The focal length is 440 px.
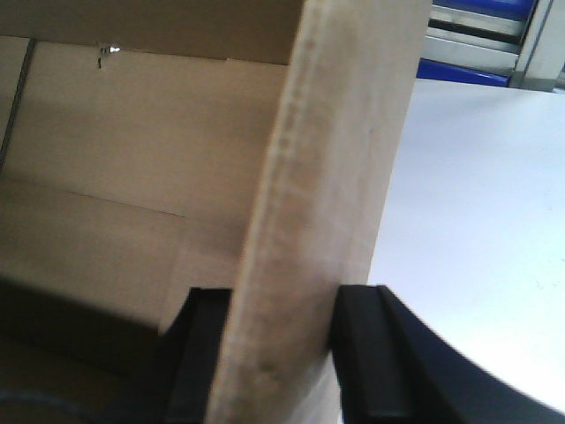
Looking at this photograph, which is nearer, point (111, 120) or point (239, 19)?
point (239, 19)

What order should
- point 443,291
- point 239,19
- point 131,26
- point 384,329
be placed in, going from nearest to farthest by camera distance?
1. point 384,329
2. point 239,19
3. point 131,26
4. point 443,291

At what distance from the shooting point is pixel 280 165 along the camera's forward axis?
6.8cm

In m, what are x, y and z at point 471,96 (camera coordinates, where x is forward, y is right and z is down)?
(0.693, 0.304, -0.160)

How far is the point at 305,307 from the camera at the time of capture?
7.9 centimetres

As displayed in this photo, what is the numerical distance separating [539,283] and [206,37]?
0.44m

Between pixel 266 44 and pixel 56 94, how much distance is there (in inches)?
8.53

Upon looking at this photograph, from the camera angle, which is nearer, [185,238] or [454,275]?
[185,238]

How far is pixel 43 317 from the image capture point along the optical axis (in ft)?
1.22

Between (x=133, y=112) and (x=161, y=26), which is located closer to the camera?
(x=161, y=26)

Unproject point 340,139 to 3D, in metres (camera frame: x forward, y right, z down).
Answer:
(0.084, 0.012, -0.011)

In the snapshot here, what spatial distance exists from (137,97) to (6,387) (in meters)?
0.24

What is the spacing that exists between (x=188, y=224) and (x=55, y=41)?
223 mm

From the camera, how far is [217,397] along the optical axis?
0.210 ft

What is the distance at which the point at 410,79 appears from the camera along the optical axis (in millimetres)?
194

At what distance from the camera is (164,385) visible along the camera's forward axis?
7.5 centimetres

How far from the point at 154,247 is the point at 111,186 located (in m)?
0.07

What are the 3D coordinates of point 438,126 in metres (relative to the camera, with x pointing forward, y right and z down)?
(0.658, 0.239, -0.107)

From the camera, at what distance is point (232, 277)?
0.34 metres

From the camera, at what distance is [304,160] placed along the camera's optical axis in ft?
0.23

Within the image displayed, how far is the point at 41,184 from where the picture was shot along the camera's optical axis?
15.61 inches

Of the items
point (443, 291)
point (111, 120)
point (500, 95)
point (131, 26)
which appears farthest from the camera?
point (500, 95)

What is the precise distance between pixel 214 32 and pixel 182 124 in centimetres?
8.6
